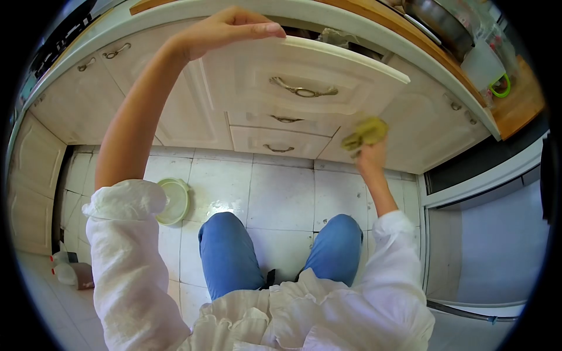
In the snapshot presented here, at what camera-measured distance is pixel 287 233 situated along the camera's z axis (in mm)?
762

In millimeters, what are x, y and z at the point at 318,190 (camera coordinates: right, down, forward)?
(180, 55, 836)

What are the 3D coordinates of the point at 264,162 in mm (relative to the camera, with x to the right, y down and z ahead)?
(-74, -76, 839)

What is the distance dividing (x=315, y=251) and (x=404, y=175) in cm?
83.7

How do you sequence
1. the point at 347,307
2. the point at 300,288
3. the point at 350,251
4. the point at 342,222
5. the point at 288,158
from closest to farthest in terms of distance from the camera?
1. the point at 347,307
2. the point at 300,288
3. the point at 350,251
4. the point at 342,222
5. the point at 288,158

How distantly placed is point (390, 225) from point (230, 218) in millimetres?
416

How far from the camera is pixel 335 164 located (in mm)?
873

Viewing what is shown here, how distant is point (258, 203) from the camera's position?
782 mm

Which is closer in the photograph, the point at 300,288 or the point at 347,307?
the point at 347,307

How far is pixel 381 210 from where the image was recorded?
378mm

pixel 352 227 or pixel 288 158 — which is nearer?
pixel 352 227

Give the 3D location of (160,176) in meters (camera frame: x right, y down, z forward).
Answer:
(-0.584, -0.011, 0.740)

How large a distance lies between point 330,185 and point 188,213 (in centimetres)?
68.1

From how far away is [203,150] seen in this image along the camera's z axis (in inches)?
32.38

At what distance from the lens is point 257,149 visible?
0.718 metres

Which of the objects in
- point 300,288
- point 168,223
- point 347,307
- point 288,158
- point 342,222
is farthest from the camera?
point 288,158

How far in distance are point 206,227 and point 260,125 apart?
1.166ft

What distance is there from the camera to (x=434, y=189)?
2.874 feet

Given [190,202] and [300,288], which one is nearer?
[300,288]

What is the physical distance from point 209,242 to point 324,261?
32.5 cm

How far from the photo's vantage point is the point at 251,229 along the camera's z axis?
2.472 ft

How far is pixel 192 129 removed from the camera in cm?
59.9

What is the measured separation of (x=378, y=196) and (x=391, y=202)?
1.53 inches
